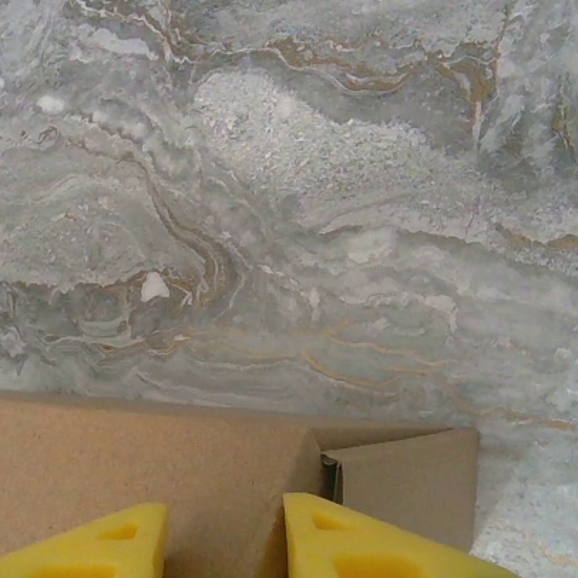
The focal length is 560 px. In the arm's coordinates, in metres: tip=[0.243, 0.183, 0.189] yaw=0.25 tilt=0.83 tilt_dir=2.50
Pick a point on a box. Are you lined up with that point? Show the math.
Box: pixel (17, 473)
Spot straight below the gripper: (224, 527)
Gap right in the picture ≈ -0.058 m
Gap up in the picture ≈ 0.006 m
Picture right, in the arm's axes = (cos(yaw), sin(yaw)) = (cos(0.25), sin(0.25)) = (0.969, 0.247)
Picture up, in the arm's axes = (-sin(yaw), cos(yaw)) = (-0.247, 0.969)
Move = gap right × picture right + gap up × picture up = -0.058 × (0.969, 0.247) + 0.006 × (-0.247, 0.969) = (-0.058, -0.009) m
New position = tip + move = (0.243, 0.183) + (-0.058, -0.009) = (0.185, 0.174) m
Distance to move = √((-0.058)² + (-0.009)²) = 0.059 m
Lined up (within 0.02 m)? 0.059 ≥ 0.02, so no
